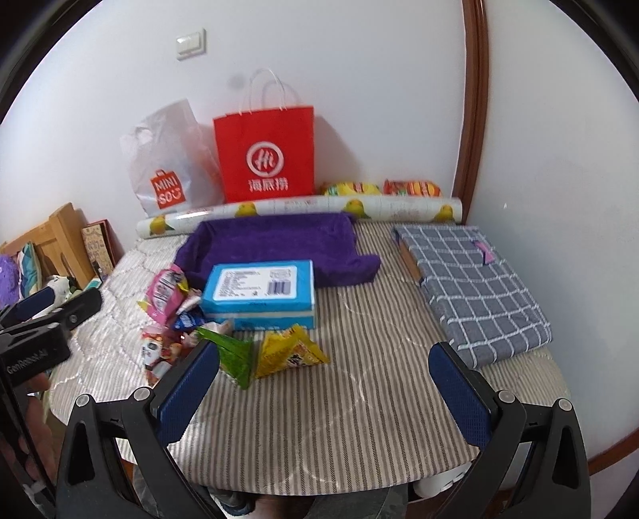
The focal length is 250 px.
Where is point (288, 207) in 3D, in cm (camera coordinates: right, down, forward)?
(-8.0, -14.5, 53.7)

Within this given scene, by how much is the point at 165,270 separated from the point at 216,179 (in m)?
0.358

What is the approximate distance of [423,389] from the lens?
264 mm

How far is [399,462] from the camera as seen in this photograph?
0.194 m

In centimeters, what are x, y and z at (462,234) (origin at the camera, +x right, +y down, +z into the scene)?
(31.2, -8.4, 49.0)

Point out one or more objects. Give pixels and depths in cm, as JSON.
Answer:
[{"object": "checked folded cloth", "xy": [471, 284], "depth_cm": 37.5}, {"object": "yellow packet", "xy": [292, 353], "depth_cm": 26.8}]

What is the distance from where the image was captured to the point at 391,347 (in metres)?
0.313

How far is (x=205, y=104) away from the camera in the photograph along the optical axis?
49.2 centimetres

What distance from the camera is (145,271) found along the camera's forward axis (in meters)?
0.443

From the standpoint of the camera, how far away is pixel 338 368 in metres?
0.292

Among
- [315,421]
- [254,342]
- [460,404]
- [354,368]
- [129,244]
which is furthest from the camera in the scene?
[129,244]

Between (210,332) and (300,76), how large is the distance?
2.030 ft

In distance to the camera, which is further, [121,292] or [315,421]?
[121,292]

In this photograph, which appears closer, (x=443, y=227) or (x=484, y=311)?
(x=484, y=311)

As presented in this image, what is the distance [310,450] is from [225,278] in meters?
0.255

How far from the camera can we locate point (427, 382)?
0.886ft

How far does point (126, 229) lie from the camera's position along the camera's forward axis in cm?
68.2

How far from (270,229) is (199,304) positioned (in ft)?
0.922
